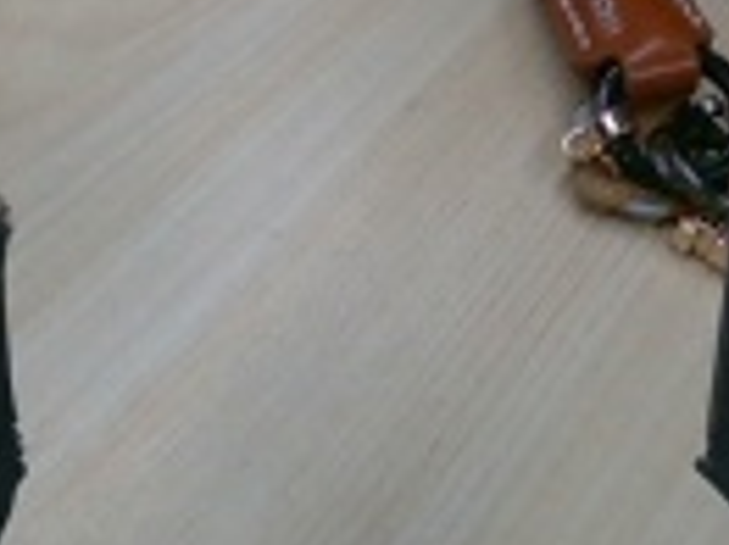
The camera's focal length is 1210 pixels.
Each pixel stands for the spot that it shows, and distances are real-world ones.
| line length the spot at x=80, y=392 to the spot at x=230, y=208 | 4 centimeters. |
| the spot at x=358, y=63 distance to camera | 22 centimeters. |
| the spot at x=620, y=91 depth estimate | 21 centimeters. |
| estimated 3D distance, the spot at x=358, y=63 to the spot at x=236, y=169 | 3 centimeters. |
